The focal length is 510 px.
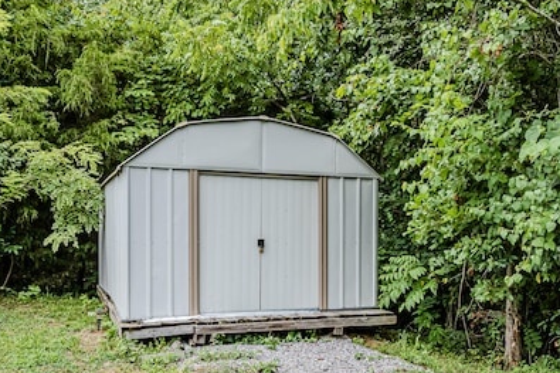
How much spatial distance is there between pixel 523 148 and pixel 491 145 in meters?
0.88

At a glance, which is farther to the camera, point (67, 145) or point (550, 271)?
point (67, 145)

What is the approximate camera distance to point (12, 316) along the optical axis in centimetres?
631

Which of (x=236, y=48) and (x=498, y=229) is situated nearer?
(x=498, y=229)

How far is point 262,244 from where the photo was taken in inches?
215

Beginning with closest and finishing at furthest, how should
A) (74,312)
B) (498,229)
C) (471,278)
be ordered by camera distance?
(498,229) < (471,278) < (74,312)

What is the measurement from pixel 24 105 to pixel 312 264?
4789 mm

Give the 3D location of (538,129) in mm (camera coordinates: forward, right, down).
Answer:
(3377, 1750, -382)

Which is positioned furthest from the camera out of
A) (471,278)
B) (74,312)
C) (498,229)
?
(74,312)

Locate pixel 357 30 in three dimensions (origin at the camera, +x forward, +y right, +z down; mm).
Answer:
(6530, 994, -1948)

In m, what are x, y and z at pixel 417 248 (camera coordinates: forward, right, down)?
(6.21, 1.73, 0.78)

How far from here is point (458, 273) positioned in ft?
18.0

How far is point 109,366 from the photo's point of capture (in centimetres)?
421

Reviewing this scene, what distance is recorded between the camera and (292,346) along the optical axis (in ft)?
16.3

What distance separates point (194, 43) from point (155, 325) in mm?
4120

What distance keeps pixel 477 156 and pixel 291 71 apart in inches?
177

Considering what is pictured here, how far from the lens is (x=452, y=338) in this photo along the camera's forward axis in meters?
5.63

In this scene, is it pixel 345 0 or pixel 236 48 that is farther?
pixel 236 48

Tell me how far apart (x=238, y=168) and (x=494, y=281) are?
2810 mm

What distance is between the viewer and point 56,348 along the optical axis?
4.70 metres

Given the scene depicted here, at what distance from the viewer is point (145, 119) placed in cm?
836

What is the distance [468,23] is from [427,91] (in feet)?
3.24

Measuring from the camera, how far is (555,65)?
14.5 feet
